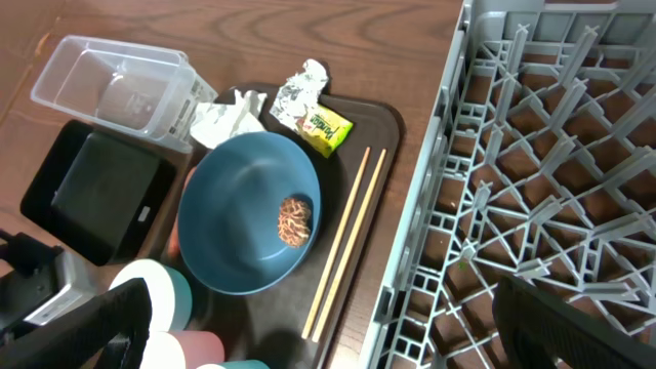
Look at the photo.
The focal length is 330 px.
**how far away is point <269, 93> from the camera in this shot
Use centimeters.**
Estimated at 50.6 cm.

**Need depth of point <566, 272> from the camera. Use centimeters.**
Point <566, 272> sits about 30.8 cm away.

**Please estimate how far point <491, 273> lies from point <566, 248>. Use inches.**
Roughly 2.8 in.

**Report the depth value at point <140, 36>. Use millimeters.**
Estimated at 674 mm.

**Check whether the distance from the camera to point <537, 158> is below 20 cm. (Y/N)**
N

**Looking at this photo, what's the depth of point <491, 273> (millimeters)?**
Roughly 330 mm from the viewpoint.

